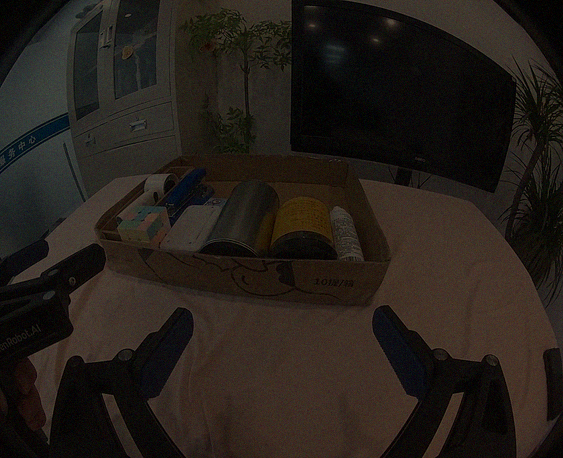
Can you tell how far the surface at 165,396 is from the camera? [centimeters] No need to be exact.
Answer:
19 cm
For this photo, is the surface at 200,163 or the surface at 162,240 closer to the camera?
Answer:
The surface at 162,240
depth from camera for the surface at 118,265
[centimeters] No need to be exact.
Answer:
29 cm
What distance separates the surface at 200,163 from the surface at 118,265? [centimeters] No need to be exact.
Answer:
36 cm
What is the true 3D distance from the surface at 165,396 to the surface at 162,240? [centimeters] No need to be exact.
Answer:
23 cm
